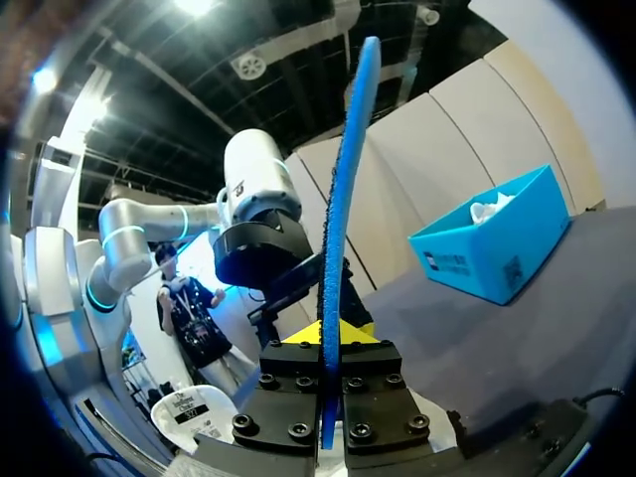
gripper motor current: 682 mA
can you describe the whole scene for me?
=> a black gripper is holding a thin blue piece upright next to a dark table with an open blue box that has something white inside. a white robot arm with glowing blue rings is on the left, and a person in dark clothes stands behind it. there are pale wall panels in the background and a dark ceiling with pipes and bright lights.
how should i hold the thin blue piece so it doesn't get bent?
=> grip it gently but firmly near one end and keep the rest clear of anything it could bump into.
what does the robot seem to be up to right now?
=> holding up a thin blue item
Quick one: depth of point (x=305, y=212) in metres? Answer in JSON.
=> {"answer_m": 1.718}
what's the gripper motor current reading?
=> the gripper motor current is 682 mA.
